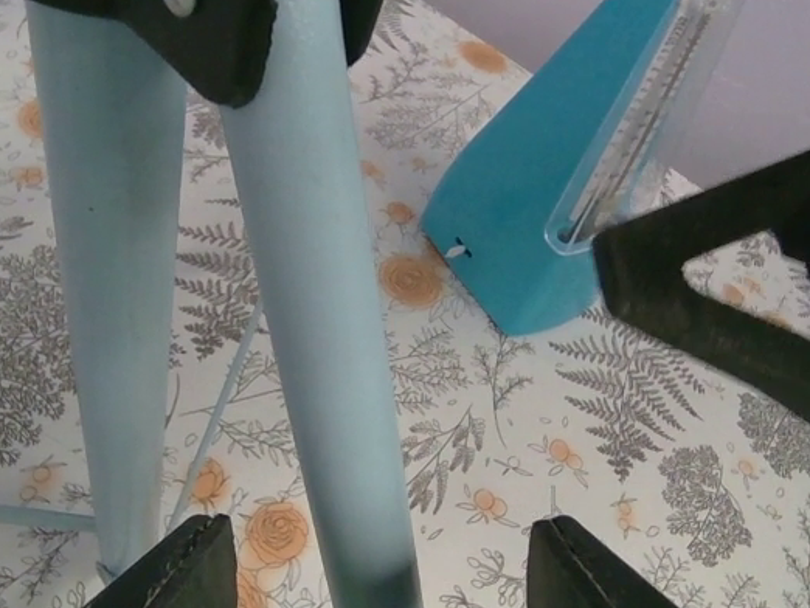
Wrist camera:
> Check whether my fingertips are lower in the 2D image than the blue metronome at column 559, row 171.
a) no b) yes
b
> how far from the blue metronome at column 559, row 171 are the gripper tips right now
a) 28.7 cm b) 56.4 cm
a
